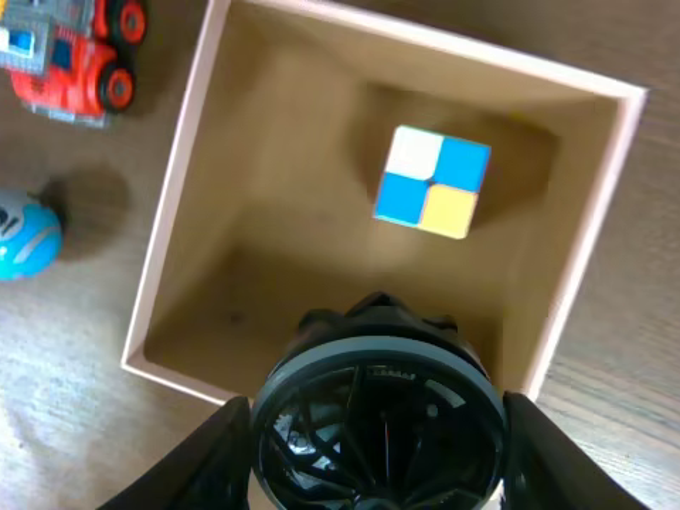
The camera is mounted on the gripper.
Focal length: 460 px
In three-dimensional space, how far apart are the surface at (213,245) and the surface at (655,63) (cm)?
about 29.1 centimetres
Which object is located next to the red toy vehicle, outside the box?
A round blue toy
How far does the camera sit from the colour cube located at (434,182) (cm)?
about 24.2 centimetres
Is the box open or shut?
The box is open at the top.
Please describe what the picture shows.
The picture shows a black gripper above an open box containing a small puzzle cube with white, blue and yellow faces, with a red toy vehicle and a round blue toy on the surface to the left.
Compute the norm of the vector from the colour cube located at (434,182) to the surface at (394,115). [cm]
about 7.3 centimetres
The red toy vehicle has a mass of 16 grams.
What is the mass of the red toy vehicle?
The red toy vehicle has a mass of 16 grams.
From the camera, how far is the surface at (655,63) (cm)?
about 26.6 centimetres
